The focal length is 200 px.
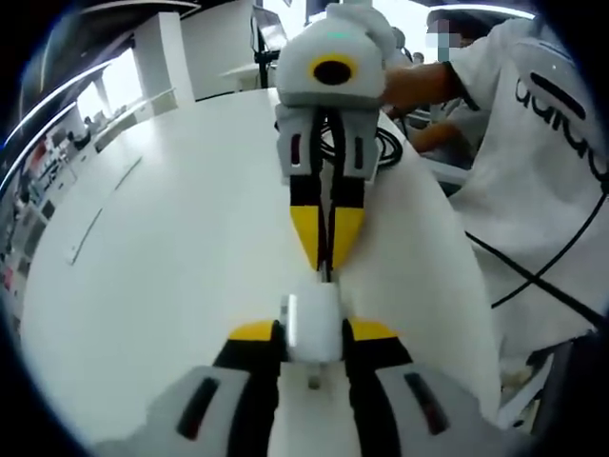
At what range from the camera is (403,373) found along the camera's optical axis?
5.3cm

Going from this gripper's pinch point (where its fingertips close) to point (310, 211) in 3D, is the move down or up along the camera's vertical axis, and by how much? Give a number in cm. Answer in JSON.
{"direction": "up", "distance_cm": 6.1}

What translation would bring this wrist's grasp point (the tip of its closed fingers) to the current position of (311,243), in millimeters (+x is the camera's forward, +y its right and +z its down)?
(19, 5, -39)

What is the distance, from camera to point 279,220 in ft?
0.62

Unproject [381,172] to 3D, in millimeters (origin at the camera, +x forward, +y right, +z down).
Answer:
(236, 92, -69)

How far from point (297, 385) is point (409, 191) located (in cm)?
22.2

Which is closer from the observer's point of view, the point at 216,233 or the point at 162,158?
the point at 216,233

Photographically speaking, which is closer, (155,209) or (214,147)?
(155,209)

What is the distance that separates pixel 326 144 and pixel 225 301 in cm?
23.9

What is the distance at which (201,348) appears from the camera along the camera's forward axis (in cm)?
11.4

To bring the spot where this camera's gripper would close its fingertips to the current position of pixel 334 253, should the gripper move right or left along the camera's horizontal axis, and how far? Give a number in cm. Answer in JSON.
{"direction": "right", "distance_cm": 2.1}

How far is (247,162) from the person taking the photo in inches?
10.18

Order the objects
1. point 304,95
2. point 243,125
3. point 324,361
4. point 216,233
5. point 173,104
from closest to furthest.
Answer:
point 324,361 → point 304,95 → point 216,233 → point 243,125 → point 173,104

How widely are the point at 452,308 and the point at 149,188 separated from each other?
1.354 ft

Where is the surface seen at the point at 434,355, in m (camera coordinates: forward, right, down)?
(0.104, 0.093, 0.095)

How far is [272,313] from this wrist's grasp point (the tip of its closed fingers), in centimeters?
2.8

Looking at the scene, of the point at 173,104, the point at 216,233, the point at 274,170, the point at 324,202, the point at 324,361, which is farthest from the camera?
the point at 173,104

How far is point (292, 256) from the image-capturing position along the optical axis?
165mm

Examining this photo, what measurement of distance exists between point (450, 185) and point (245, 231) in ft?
1.55

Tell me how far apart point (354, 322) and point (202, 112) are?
0.65 meters

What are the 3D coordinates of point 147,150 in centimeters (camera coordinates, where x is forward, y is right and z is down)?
(34.7, -39.9, -19.0)

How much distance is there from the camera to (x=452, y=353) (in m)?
0.10

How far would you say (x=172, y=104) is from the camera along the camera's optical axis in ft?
8.49

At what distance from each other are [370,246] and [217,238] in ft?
0.46

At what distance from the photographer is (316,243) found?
0.14 metres

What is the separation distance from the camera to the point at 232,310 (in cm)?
13.5

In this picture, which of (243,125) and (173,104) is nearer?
(243,125)
